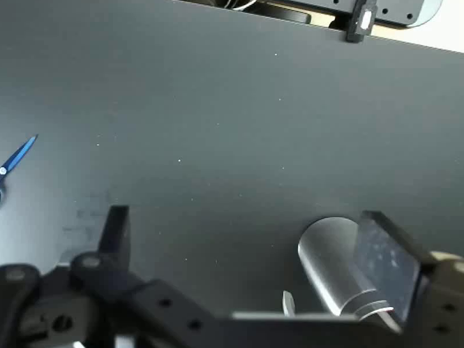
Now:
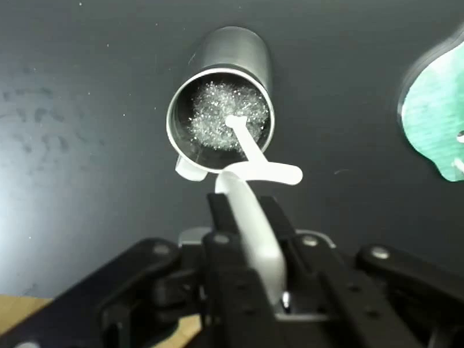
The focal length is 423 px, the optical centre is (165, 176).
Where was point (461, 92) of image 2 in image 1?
out of view
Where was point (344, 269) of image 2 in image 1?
on the gripper
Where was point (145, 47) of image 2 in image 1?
[225, 208]
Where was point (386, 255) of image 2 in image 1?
on the gripper
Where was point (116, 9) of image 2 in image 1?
[210, 172]
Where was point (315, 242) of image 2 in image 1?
on the gripper
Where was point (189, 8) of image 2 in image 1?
[273, 189]
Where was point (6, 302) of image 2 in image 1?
out of view
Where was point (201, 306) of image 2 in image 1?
on the gripper
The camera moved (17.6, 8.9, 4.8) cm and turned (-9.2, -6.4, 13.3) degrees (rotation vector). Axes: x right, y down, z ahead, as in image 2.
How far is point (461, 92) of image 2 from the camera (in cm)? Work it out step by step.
Match in image 1: out of view, so can't triangulate
Estimated depth ~ 48.6 cm
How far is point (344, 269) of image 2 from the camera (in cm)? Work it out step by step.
Match in image 1: it moves with the camera, so can't triangulate
Estimated depth ~ 10.6 cm
